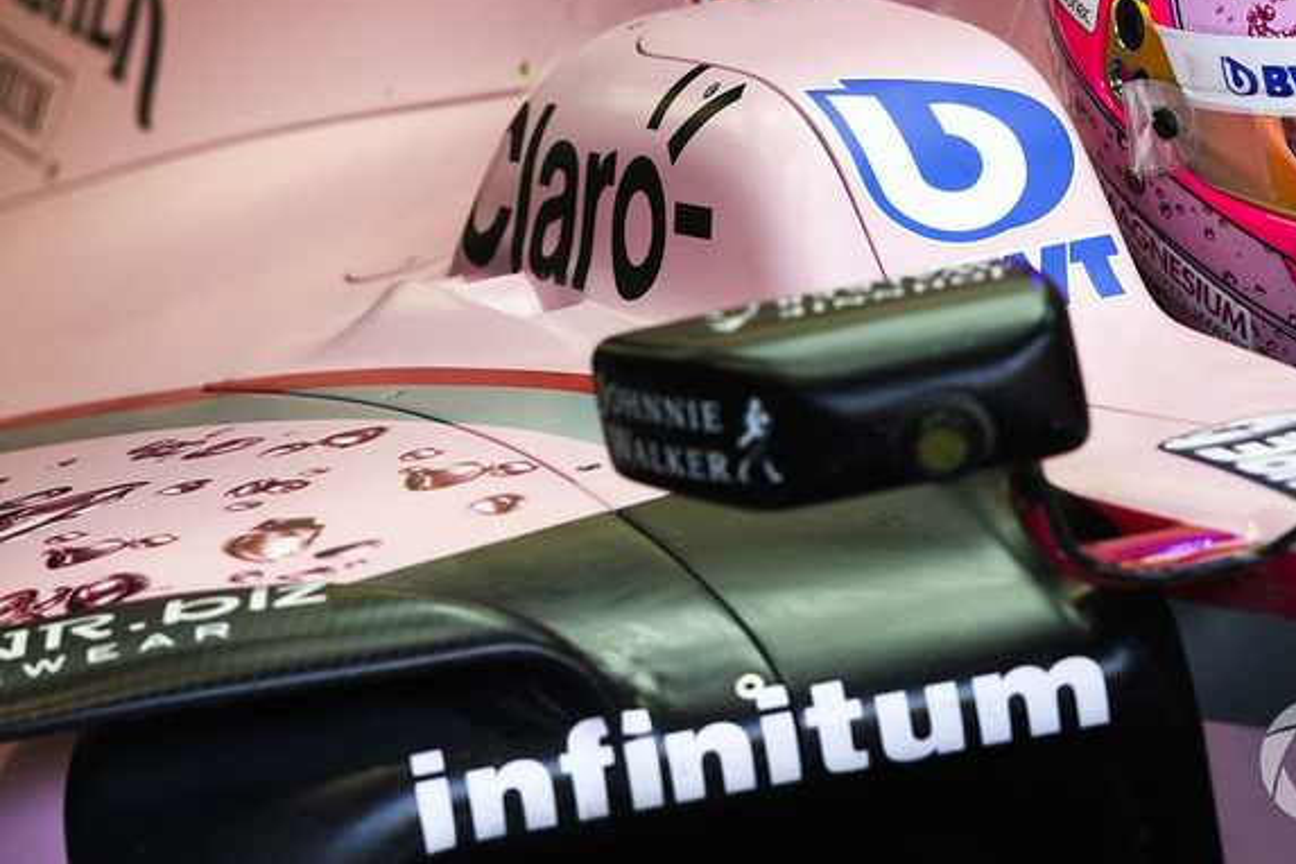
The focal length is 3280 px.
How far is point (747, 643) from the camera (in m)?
1.127
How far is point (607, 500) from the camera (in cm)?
119.7
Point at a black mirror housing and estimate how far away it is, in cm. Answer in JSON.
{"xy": [847, 387], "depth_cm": 100.4}
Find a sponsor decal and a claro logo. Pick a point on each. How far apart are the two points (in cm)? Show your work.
Sponsor decal: at (749, 749), depth ≈ 111.0 cm
Claro logo: at (593, 197), depth ≈ 139.2 cm
Offset across the image ≈ 20.8 cm
Depth offset = 139.2 - 111.0 = 28.2 cm
Straight-line distance = √(offset across the image² + depth offset²) = √(20.8² + 28.2²) = 35.0 cm
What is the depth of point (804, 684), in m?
1.119
